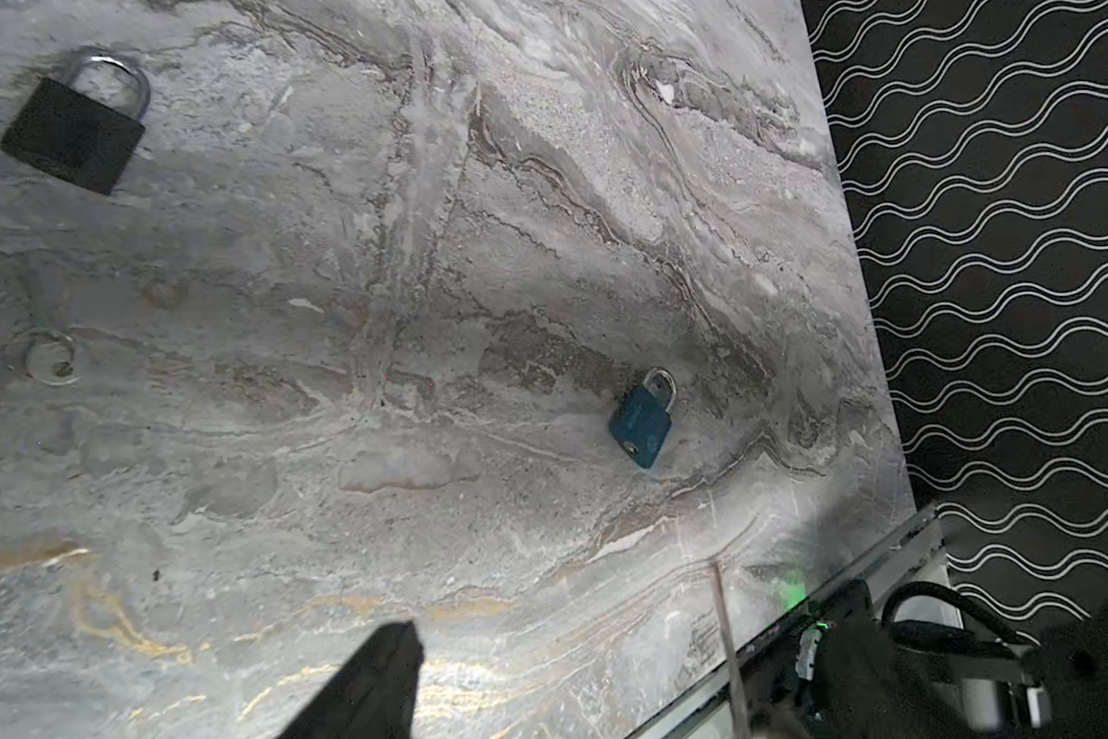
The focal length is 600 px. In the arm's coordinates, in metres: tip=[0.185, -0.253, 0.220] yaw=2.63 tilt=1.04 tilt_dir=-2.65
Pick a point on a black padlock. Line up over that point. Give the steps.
Black padlock: pixel (75, 123)
Spot straight below the gripper: (255, 593)
Offset right in the image: about -0.091 m
Offset up in the image: about 0.151 m
Image right, in the arm's axes = (cos(yaw), sin(yaw)) = (cos(2.63), sin(2.63)) = (-0.872, 0.490)
Image up, in the arm's axes = (-sin(yaw), cos(yaw)) = (-0.490, -0.872)
Move = offset right * image right + offset up * image up = -0.091 * (-0.872, 0.490) + 0.151 * (-0.490, -0.872) = (0.005, -0.176) m
Goal = tip + move = (0.185, -0.253) + (0.005, -0.176) = (0.190, -0.429) m
Length of the move = sqrt(0.005^2 + (-0.176)^2) = 0.176 m
Lined up to begin with (within 0.02 m)? 0.176 >= 0.02, so no
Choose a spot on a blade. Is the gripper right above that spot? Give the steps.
Blade: pixel (737, 689)
Spot straight below the gripper: (255, 593)
Offset right in the image: about 0.296 m
Offset up in the image: about -0.068 m
Image right, in the arm's axes = (cos(yaw), sin(yaw)) = (cos(2.63), sin(2.63)) = (-0.872, 0.490)
Image up, in the arm's axes = (-sin(yaw), cos(yaw)) = (-0.490, -0.872)
Move = offset right * image right + offset up * image up = 0.296 * (-0.872, 0.490) + (-0.068) * (-0.490, -0.872) = (-0.225, 0.204) m
Goal = tip + move = (0.185, -0.253) + (-0.225, 0.204) = (-0.040, -0.049) m
Length of the move = sqrt((-0.225)^2 + 0.204^2) = 0.304 m
Lined up (within 0.02 m)? 0.304 >= 0.02, so no
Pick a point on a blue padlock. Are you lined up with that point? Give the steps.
Blue padlock: pixel (644, 423)
Spot straight below the gripper: (255, 593)
Offset right in the image: about 0.200 m
Offset up in the image: about 0.085 m
Image right, in the arm's axes = (cos(yaw), sin(yaw)) = (cos(2.63), sin(2.63)) = (-0.872, 0.490)
Image up, in the arm's axes = (-sin(yaw), cos(yaw)) = (-0.490, -0.872)
Move = offset right * image right + offset up * image up = 0.200 * (-0.872, 0.490) + 0.085 * (-0.490, -0.872) = (-0.216, 0.024) m
Goal = tip + move = (0.185, -0.253) + (-0.216, 0.024) = (-0.031, -0.229) m
Length of the move = sqrt((-0.216)^2 + 0.024^2) = 0.217 m
Lined up (within 0.02 m)? 0.217 >= 0.02, so no
